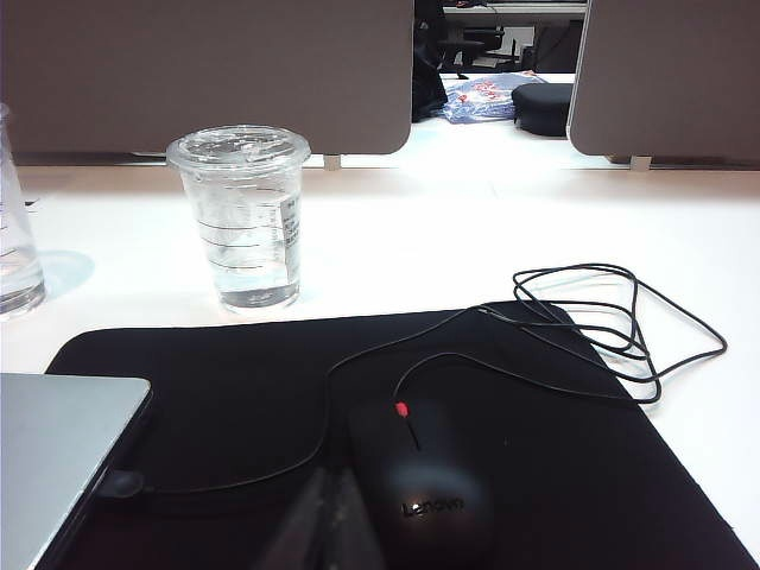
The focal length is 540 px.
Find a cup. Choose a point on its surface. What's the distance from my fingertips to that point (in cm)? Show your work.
Where the fingertips would meet: at (336, 493), depth ≈ 9.6 cm
Cup: at (241, 169), depth ≈ 34.7 cm
Forward = object depth − fingertip depth = 34.7 − 9.6 = 25.1 cm
Right of the fingertips ≈ -8.4 cm
Down from the fingertips ≈ -11.0 cm
Straight-line distance = √(forward² + right² + down²) = √(25.1² + (-8.4)² + (-11.0)²) = 28.7 cm
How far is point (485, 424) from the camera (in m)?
0.308
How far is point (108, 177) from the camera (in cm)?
67.5
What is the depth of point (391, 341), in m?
0.376
